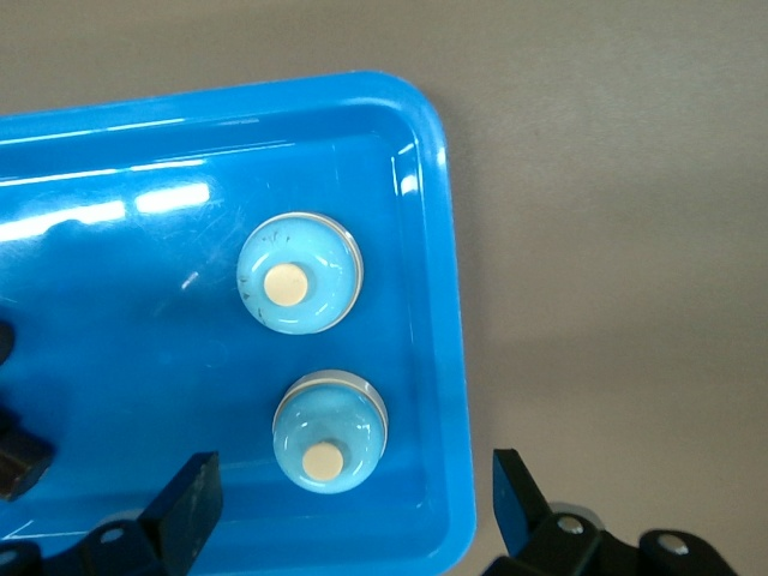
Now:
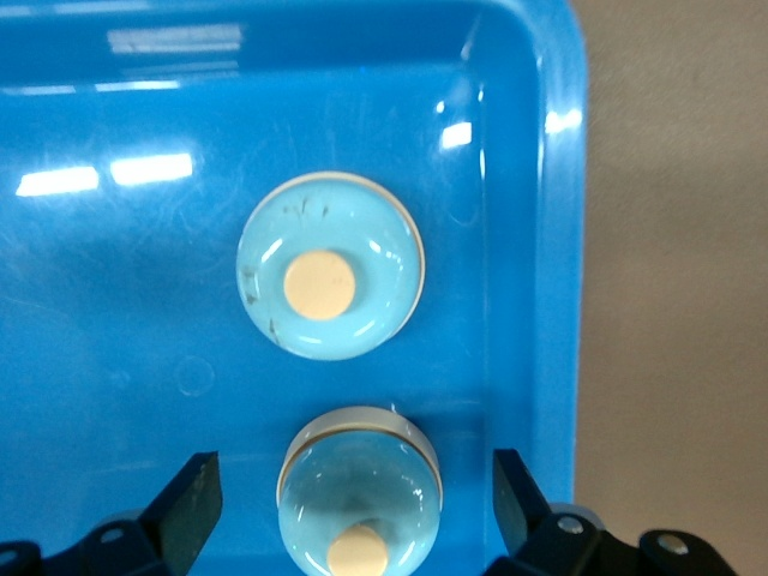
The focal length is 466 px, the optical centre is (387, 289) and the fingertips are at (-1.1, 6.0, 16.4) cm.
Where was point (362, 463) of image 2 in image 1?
[326, 404]
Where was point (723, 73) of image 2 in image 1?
[555, 129]
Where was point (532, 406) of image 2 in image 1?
[434, 361]
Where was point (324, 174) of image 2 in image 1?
[291, 214]
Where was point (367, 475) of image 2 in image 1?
[329, 411]
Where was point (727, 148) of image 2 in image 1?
[565, 177]
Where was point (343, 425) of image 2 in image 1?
[315, 380]
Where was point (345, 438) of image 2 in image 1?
[315, 389]
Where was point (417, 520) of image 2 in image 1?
[363, 440]
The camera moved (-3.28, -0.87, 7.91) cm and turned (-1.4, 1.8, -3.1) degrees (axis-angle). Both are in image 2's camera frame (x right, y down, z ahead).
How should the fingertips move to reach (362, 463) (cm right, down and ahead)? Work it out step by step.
Match in image 1: (326, 404)
Lens distortion: small
With the camera's turn undone = (326, 404) rotated by (1.4, -1.8, 3.1) degrees = (306, 389)
Parallax in y = 389 − 463 = -74 px
Pixels from centre = 389 − 289 = 100 px
Depth = (focal length × move down − pixels from centre × move ahead) ÷ parallax = (466 × (-0.87) − 100 × 7.91) ÷ (-74) = (-405.42 − 791) ÷ (-74) = -1196.42 ÷ (-74) = 16.2 cm
Right of the camera = (x − centre x) × depth ÷ focal length = (362 − 387) × 16.2 ÷ 466 = -0.9 cm
Down from the camera = (y − centre y) × depth ÷ focal length = (463 − 289) × 16.2 ÷ 466 = 6.0 cm
From the fingertips = (right, down, depth) − fingertips = (-0.9, 6.0, 16.2) − (-1.1, 6.0, 16.4) = (0.2, 0.0, -0.2) cm
Between the fingers? yes
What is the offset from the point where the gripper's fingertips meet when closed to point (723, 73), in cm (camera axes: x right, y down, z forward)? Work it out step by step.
Match in image 1: (555, 129)
Lens distortion: small
With the camera's turn undone = (555, 129) rotated by (1.4, -1.8, 3.1) degrees = (549, 127)
Parallax in x = 549 − 723 = -174 px
Pixels from centre = 549 − 387 = 162 px
Depth = (focal length × move right − pixels from centre × move ahead) ÷ parallax = (466 × (-3.28) − 162 × 7.91) ÷ (-174) = (-1528.48 − 1281.42) ÷ (-174) = -2809.9 ÷ (-174) = 16.1 cm
Right of the camera ≈ 11.8 cm
Down from the camera ≈ -7.6 cm
From the fingertips = (right, down, depth) − fingertips = (11.8, -7.6, 16.1) − (-1.1, 6.0, 16.4) = (12.9, -13.6, -0.3) cm
Between the fingers? no
